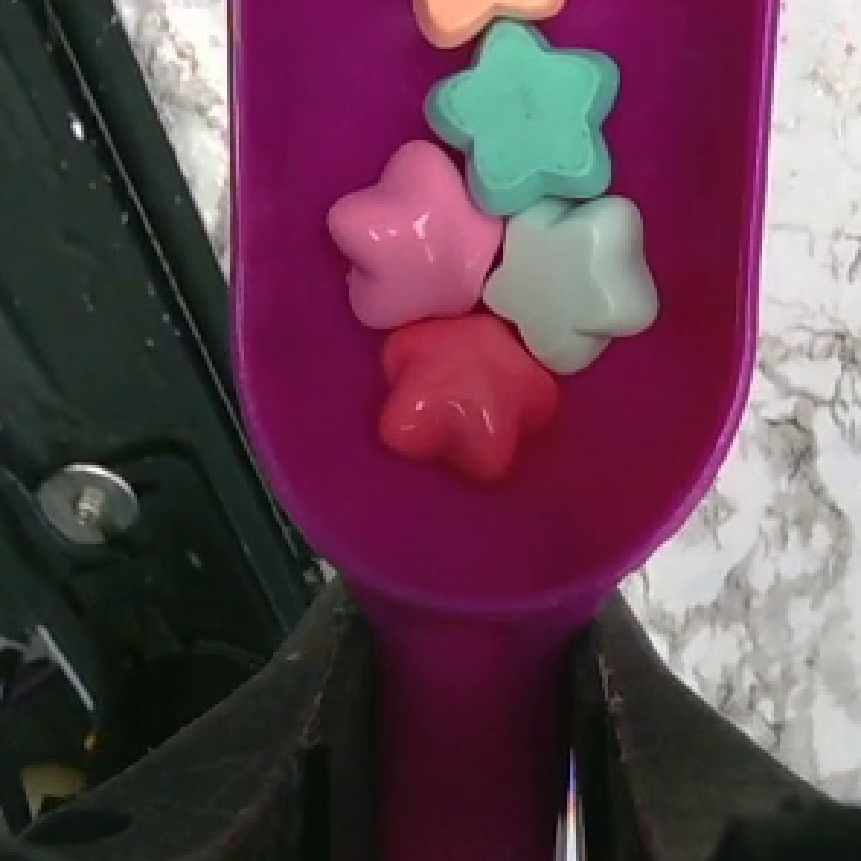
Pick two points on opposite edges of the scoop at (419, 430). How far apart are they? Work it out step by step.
True size ≈ 5.4 cm
Endpoints: (248, 430), (731, 430)
Size in the image = 731 - 248 = 483 px
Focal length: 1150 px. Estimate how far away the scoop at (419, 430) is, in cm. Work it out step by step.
Distance = focal length * true size / size in the image = 1150 * 5.4 / 483 = 12.9 cm
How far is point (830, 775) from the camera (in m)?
0.481
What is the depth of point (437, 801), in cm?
12.5
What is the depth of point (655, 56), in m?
0.131
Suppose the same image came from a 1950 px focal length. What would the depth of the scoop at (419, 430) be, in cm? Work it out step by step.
Distance = focal length * true size / size in the image = 1950 * 5.4 / 483 = 21.8 cm
